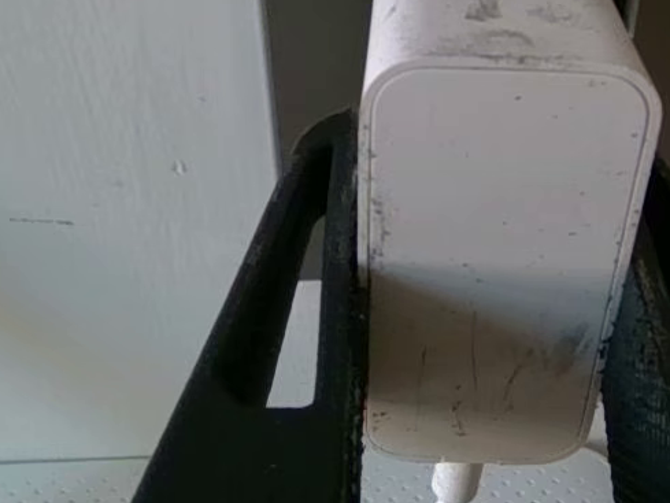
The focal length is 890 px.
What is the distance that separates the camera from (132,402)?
23.3 centimetres

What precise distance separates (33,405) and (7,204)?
64 millimetres

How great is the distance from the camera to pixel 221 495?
0.074 meters

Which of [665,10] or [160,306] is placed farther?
[160,306]

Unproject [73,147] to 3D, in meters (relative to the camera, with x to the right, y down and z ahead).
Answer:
(-0.053, -0.021, 0.183)

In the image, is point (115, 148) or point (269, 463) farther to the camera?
point (115, 148)

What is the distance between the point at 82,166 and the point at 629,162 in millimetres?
127

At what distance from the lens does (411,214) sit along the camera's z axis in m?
0.096

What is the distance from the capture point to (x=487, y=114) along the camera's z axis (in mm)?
88

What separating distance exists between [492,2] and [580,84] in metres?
0.018

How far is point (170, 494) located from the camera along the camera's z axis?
74 millimetres

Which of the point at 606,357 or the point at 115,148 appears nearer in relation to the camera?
the point at 606,357

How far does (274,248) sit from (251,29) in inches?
2.95

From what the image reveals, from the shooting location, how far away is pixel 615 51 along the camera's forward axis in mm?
88

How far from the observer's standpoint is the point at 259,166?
18.4 cm

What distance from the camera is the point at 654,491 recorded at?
8.5 cm

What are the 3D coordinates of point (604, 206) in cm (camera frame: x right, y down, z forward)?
(2.9, -0.5, 9.3)

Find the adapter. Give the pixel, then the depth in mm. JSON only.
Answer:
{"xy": [504, 198], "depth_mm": 93}
